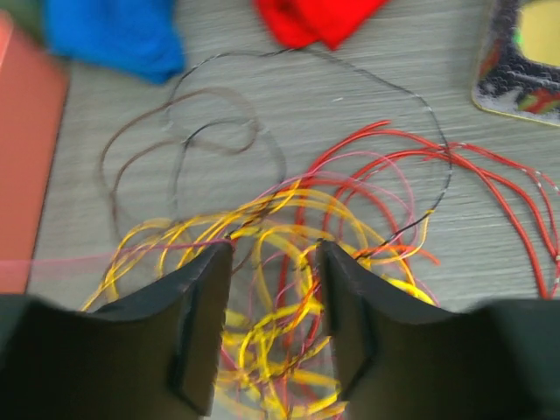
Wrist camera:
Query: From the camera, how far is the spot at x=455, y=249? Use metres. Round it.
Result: 0.23 metres
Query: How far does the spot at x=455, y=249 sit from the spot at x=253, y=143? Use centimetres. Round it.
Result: 16 centimetres
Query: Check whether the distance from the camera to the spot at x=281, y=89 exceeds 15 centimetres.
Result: yes
